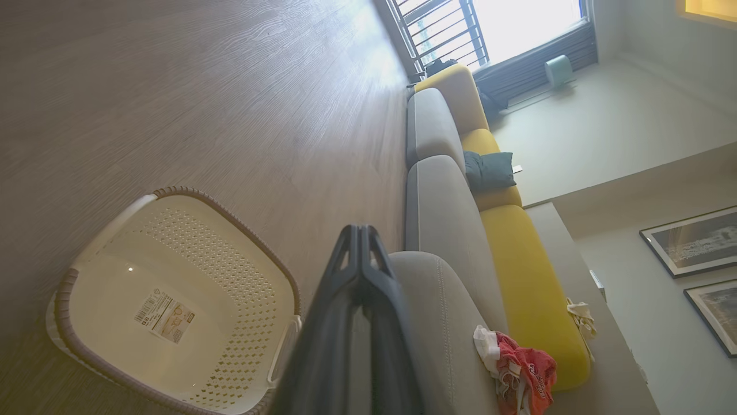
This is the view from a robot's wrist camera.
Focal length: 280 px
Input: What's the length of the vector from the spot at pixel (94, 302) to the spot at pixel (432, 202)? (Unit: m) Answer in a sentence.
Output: From the spot at pixel (94, 302) to the spot at pixel (432, 202) it is 1.369m.
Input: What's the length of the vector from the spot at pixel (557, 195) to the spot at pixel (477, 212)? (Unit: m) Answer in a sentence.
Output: From the spot at pixel (557, 195) to the spot at pixel (477, 212) it is 0.892m.
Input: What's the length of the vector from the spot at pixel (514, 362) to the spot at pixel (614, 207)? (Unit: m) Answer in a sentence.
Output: From the spot at pixel (514, 362) to the spot at pixel (614, 207) it is 2.240m.
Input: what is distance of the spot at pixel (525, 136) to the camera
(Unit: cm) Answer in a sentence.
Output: The spot at pixel (525, 136) appears at a camera distance of 285.6cm.
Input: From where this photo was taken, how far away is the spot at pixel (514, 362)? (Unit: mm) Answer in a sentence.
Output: The spot at pixel (514, 362) appears at a camera distance of 589mm.
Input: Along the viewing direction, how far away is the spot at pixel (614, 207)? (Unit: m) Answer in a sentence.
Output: The estimated depth of the spot at pixel (614, 207) from the camera is 2.128m.
